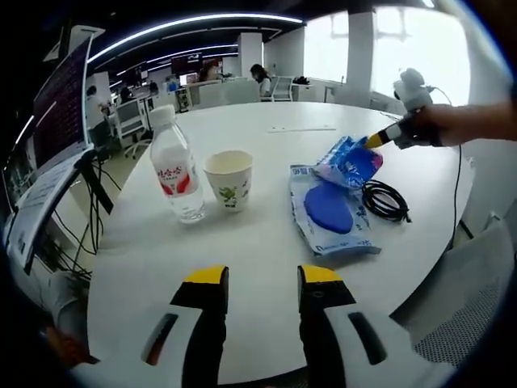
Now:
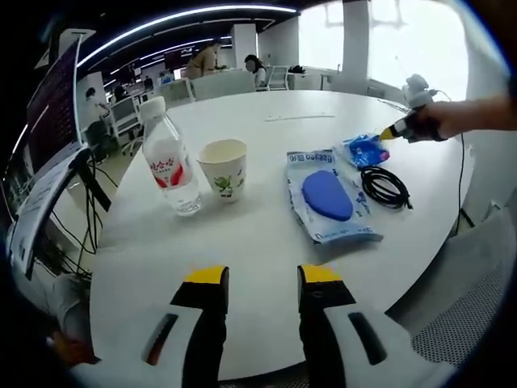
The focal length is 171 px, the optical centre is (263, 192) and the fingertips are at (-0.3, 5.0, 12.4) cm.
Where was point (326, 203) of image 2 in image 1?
[327, 216]
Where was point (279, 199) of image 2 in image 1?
[282, 210]
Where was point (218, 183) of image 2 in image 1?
[223, 193]
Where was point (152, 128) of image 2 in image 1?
[160, 135]
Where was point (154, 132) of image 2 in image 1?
[163, 139]
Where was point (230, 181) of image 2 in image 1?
[235, 192]
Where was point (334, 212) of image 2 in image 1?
[334, 225]
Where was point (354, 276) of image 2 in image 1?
[352, 286]
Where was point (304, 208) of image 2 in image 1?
[305, 221]
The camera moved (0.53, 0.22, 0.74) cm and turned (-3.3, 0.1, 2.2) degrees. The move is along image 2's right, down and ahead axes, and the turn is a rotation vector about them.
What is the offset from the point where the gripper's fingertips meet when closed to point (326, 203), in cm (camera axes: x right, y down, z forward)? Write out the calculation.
Same point in image 1: (327, 216)
Lens distortion: small
Corrected for the turn = (327, 216) rotated by (3.3, -0.1, -2.2) degrees = (327, 204)
Parallax in x = 327 - 326 = 1 px, too small to triangulate
Depth ~ 24.5 cm
Right of the camera ~ 9.5 cm
Down from the camera ~ 1.6 cm
Offset = (right, down, depth) - fingertips = (9.5, 1.6, 24.5) - (-0.3, 5.0, 12.4) = (9.8, -3.4, 12.1) cm
Would closing now pinch that exact spot? no
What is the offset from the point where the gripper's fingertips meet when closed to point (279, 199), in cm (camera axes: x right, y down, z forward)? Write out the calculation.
Same point in image 1: (282, 210)
Lens distortion: small
Corrected for the turn = (282, 210) rotated by (3.3, -0.1, -2.2) degrees = (282, 199)
Parallax in x = 282 - 279 = 3 px, too small to triangulate
Depth ~ 27.1 cm
Right of the camera = (x - centre x) * depth / focal length = (279 - 263) * 27.1 / 171 = 2.5 cm
Down from the camera = (y - centre y) * depth / focal length = (199 - 192) * 27.1 / 171 = 1.1 cm
Offset = (right, down, depth) - fingertips = (2.5, 1.1, 27.1) - (-0.3, 5.0, 12.4) = (2.8, -3.9, 14.7) cm
Would closing now pinch that exact spot? no
